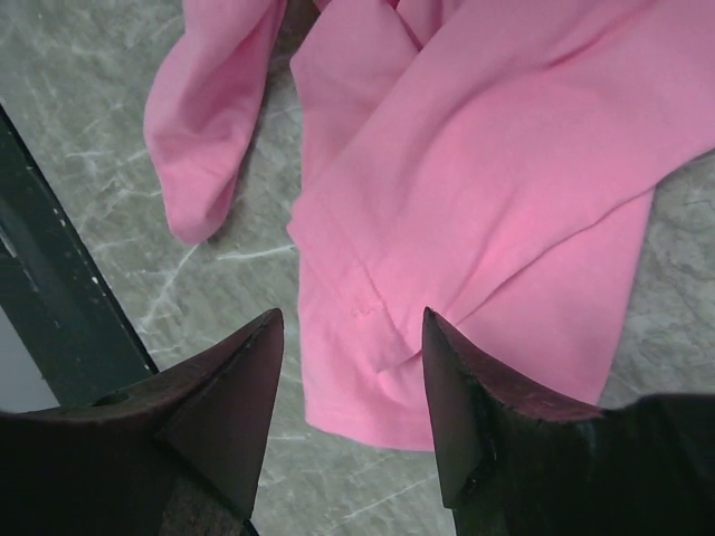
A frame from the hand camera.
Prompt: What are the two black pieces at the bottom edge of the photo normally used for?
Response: Grasping and holding objects

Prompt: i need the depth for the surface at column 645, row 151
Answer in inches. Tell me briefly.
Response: Roughly 7.3 inches.

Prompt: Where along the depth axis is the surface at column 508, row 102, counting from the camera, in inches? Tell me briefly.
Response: Approximately 7.9 inches.

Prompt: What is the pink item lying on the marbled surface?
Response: A piece of cloth, possibly a garment

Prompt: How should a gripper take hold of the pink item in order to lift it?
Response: Pinch a raised fold gently

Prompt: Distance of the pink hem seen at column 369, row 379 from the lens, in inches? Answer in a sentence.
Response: It's roughly 10.4 inches from the lens.

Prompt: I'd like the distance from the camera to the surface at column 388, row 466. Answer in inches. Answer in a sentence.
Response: The depth is 10.7 inches.

